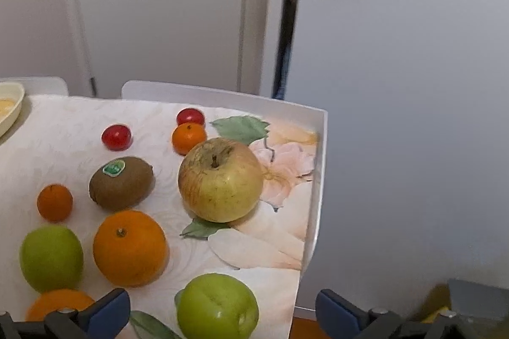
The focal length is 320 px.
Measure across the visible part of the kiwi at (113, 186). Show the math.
Real size ~ 6.4 cm
Edge pixels: (91, 198), (152, 168)
Apparent size = sqrt((152 - 91)**2 + (198 - 168)**2) = 68 px
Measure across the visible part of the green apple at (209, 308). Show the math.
Real size ~ 5.2 cm
Edge pixels: (181, 291), (251, 333)
Apparent size = sqrt((251 - 181)**2 + (333 - 291)**2) = 82 px
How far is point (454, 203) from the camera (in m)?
0.47
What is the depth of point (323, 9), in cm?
31.2
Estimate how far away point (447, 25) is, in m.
0.26
